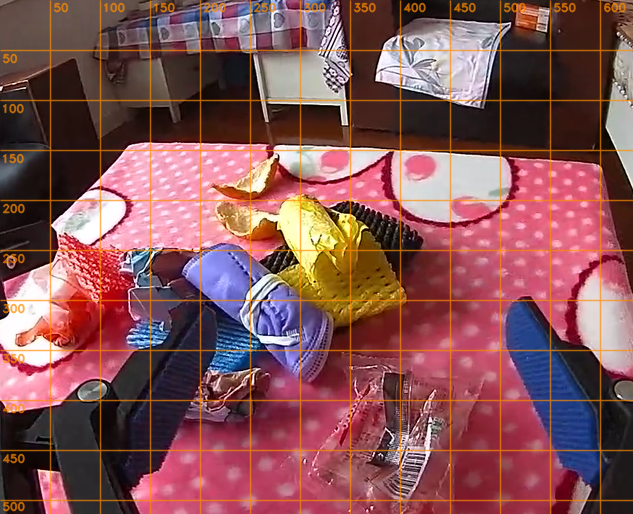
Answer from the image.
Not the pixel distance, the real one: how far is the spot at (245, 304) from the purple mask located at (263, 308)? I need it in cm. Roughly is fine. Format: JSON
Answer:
{"result_cm": 1}
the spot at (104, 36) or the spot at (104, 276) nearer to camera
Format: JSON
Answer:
{"result": "spot at (104, 276)"}
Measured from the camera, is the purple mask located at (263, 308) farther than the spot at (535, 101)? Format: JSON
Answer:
{"result": false}
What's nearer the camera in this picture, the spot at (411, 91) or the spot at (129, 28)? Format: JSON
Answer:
{"result": "spot at (411, 91)"}
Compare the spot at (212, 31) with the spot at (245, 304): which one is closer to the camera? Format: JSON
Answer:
{"result": "spot at (245, 304)"}
